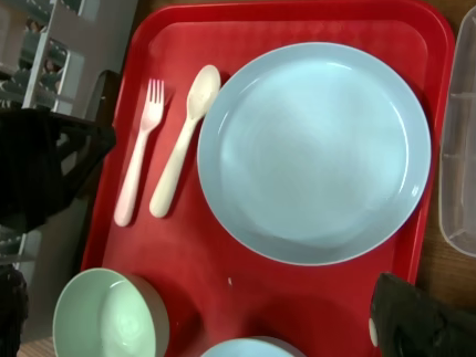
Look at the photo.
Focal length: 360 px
<question>Determine whether the light-blue bowl located at (314, 147) is wider than 0.4 m.</question>
<answer>No.</answer>
<question>How far does the light-blue bowl located at (314, 147) lie from the point of view of this shot? Give it in m.</question>
<answer>0.302</answer>
<question>How far is the red tray located at (236, 295) from me, looking through this camera? Give it in m.</question>
<answer>0.319</answer>
